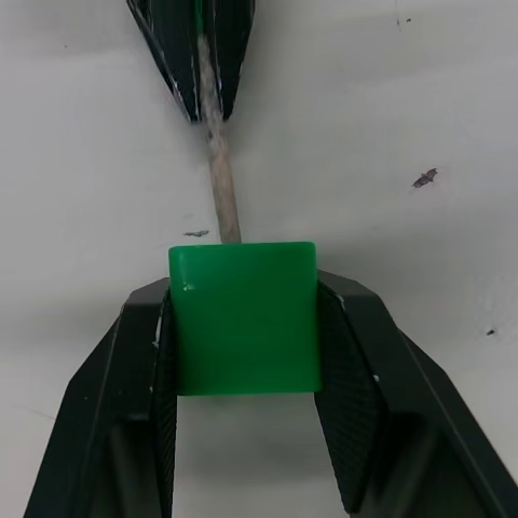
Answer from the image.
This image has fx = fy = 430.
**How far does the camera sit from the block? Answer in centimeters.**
8.0 cm

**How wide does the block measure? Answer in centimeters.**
2.6 cm

